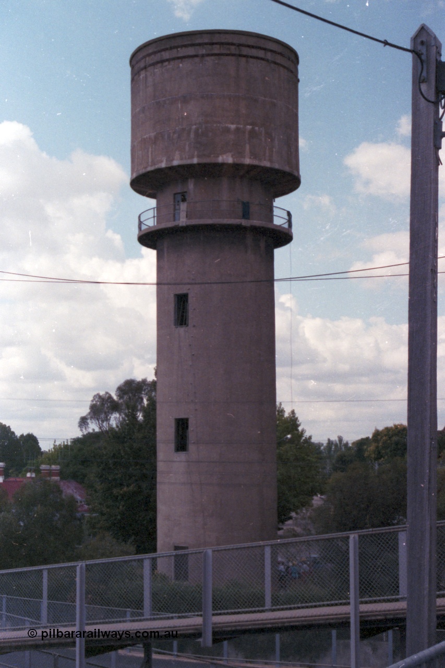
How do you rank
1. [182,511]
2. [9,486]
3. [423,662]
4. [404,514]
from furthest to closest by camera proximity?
[9,486] → [404,514] → [182,511] → [423,662]

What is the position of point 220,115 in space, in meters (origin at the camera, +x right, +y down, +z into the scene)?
(-0.07, -7.56, 26.61)

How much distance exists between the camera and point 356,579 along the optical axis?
10.8 metres

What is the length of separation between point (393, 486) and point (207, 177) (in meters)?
23.2

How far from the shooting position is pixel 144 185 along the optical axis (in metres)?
29.4

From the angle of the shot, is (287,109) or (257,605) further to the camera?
(287,109)

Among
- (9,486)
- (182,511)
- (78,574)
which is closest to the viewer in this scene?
(78,574)

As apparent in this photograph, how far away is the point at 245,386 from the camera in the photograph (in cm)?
2712

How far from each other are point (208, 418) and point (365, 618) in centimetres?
1519

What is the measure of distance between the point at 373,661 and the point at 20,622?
771 centimetres

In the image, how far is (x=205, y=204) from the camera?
90.9ft

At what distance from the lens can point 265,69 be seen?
27.5 metres

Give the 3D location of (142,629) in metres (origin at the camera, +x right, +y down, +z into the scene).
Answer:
(-1.30, 4.80, 12.48)

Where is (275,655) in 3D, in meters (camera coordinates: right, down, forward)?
(1.27, 7.69, 18.38)

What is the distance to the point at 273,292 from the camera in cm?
2880

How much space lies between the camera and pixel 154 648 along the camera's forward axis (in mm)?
17578

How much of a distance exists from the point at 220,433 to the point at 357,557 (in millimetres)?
16137

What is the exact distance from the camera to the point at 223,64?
26.9m

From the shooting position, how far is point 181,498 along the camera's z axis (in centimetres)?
2723

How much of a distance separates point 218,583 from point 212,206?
1690 cm

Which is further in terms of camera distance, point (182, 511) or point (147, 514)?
point (147, 514)

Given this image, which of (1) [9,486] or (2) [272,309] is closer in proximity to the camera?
(2) [272,309]

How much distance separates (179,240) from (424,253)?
65.1ft
